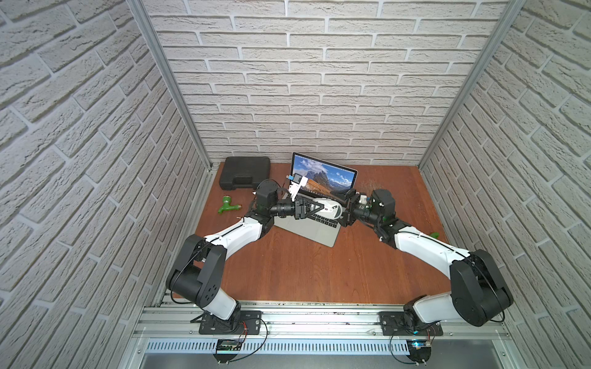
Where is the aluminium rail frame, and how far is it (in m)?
(314, 328), 0.752 m
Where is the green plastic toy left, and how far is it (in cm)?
(227, 205), 104.3 cm
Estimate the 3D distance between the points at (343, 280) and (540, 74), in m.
0.880
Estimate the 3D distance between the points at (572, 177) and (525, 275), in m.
0.316
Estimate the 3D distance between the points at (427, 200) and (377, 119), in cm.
46.9
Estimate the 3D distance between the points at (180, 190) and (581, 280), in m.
1.323
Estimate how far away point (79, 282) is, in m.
0.548
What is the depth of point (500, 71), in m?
0.770
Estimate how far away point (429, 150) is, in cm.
115.5
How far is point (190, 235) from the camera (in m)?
0.991
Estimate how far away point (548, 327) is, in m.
0.615
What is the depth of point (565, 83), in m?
0.568
